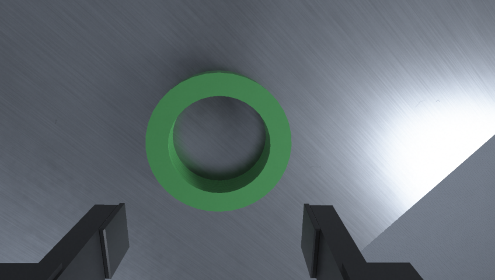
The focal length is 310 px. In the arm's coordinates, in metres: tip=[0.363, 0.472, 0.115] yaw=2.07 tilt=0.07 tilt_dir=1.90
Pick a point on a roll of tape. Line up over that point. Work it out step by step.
Roll of tape: pixel (208, 188)
Where the gripper would land: (216, 136)
Error right in the picture ≈ -0.007 m
Error up in the picture ≈ -0.038 m
Picture right, in the arm's axes = (cos(yaw), sin(yaw)) = (cos(2.07), sin(2.07)) = (-0.479, 0.878)
Picture up, in the arm's axes = (-sin(yaw), cos(yaw)) = (-0.878, -0.479)
Move = error right · picture right + error up · picture up = -0.007 · (-0.479, 0.878) + (-0.038) · (-0.878, -0.479) = (0.037, 0.012) m
Target = tip + move = (0.363, 0.472) + (0.037, 0.012) = (0.400, 0.484) m
Length of the move = √(0.037² + 0.012²) = 0.039 m
Lined up before moving (within 0.02 m)? 0.039 ≥ 0.02, so no
